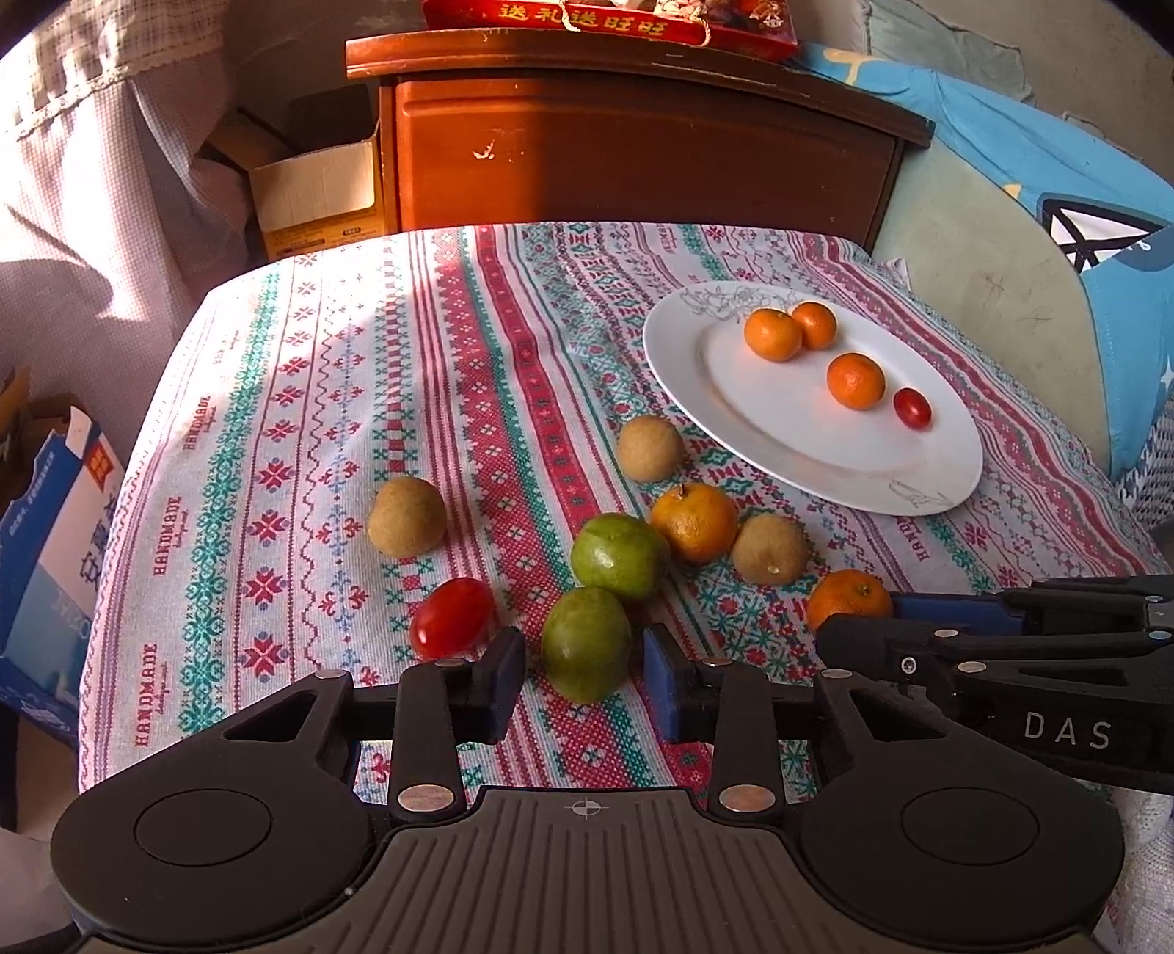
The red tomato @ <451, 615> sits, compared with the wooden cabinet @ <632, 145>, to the left in the photo.
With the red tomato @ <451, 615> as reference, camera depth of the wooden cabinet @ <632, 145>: farther.
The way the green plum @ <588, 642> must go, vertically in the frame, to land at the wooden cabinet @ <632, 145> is up.
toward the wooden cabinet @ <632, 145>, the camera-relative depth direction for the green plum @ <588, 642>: farther
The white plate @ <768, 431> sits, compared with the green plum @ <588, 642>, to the right in the photo.
